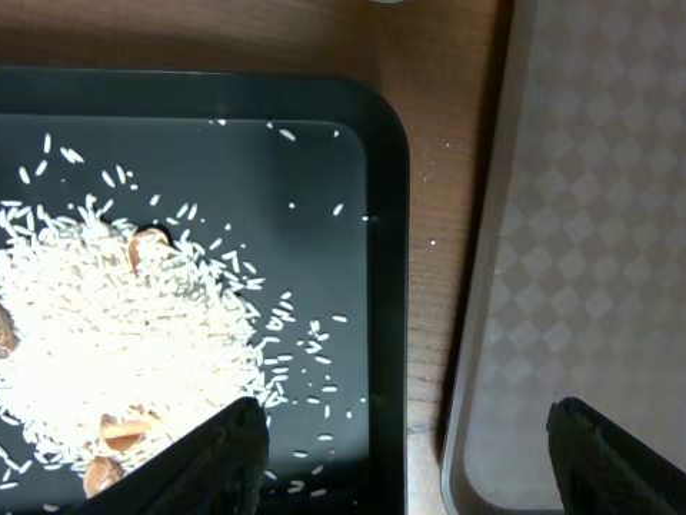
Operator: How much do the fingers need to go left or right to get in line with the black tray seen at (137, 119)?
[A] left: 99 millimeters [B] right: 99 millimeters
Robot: A
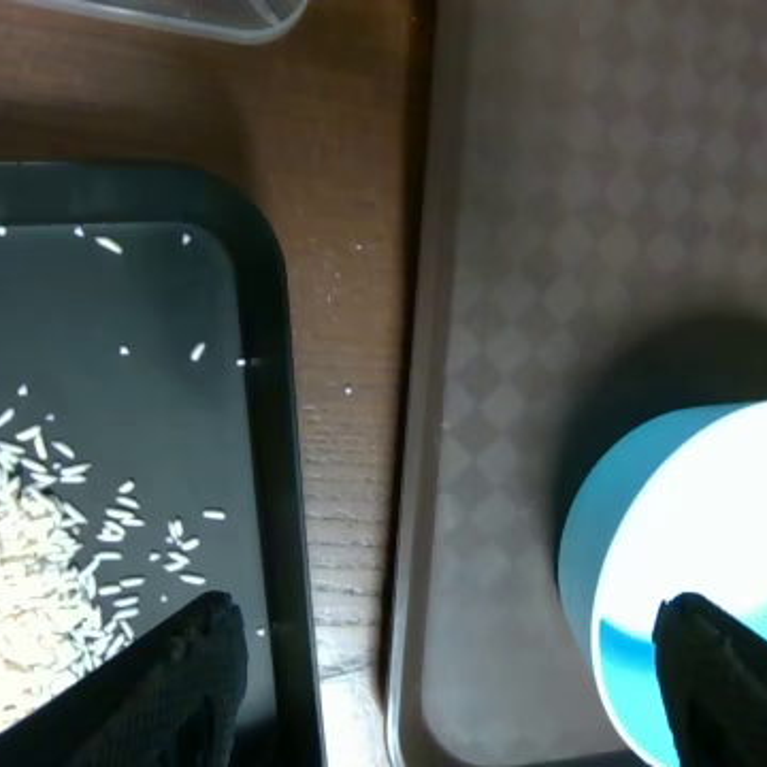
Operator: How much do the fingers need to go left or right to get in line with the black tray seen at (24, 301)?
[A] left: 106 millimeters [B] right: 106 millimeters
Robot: A
